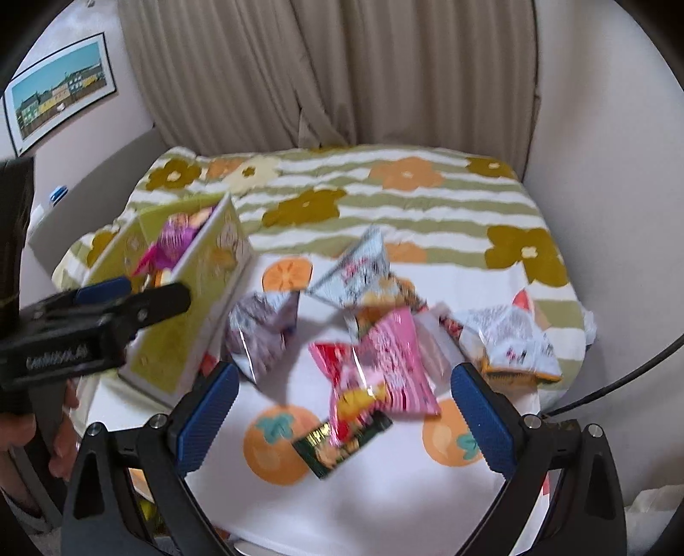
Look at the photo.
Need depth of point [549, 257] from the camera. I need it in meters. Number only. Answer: 0.504
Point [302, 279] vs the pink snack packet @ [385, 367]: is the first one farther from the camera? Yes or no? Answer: Yes
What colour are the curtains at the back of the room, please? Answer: Greyish beige
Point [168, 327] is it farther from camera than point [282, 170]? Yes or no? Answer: No
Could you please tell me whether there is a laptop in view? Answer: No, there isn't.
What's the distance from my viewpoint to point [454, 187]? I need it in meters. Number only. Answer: 0.756
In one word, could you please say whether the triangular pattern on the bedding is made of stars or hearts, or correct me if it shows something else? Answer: Flowers
